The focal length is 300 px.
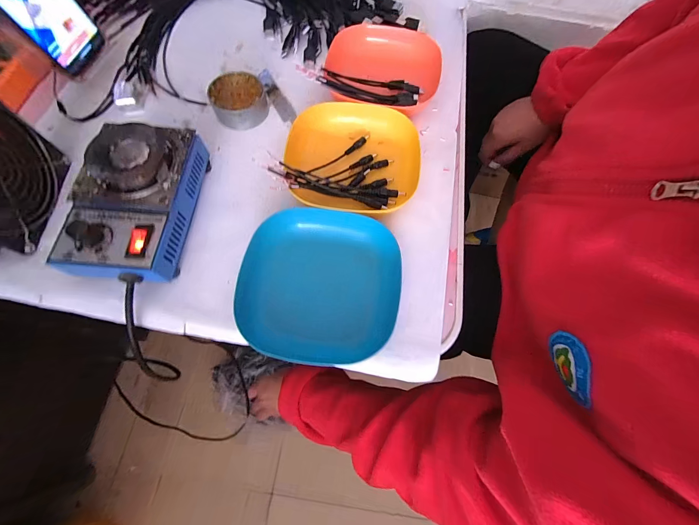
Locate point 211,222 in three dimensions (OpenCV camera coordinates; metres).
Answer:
(-0.144, -0.041, 0.308)

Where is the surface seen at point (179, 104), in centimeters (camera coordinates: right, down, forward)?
(-20.9, -19.5, 36.4)

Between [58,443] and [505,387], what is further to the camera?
[58,443]

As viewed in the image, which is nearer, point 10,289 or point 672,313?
point 672,313

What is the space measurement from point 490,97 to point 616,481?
0.646 metres

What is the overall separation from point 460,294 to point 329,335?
13.5 cm

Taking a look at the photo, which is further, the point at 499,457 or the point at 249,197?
the point at 249,197

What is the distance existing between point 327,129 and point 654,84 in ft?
0.905

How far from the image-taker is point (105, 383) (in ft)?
2.405

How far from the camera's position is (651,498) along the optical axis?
14.3 centimetres

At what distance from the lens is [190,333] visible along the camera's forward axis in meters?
0.275

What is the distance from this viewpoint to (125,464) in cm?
65.0

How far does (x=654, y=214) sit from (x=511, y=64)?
51.4 cm

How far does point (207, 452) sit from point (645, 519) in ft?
2.505

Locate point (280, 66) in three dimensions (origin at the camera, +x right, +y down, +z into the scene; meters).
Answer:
(-0.093, -0.263, 0.395)

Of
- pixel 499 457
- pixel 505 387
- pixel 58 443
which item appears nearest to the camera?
pixel 499 457

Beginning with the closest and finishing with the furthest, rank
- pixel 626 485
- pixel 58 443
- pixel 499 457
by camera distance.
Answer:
pixel 626 485 < pixel 499 457 < pixel 58 443

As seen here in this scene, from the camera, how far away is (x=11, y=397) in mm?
591

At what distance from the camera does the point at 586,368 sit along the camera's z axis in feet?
0.622

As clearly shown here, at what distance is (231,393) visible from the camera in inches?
20.79

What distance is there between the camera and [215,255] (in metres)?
0.295

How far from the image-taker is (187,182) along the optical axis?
0.290 meters

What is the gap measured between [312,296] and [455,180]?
0.210 m
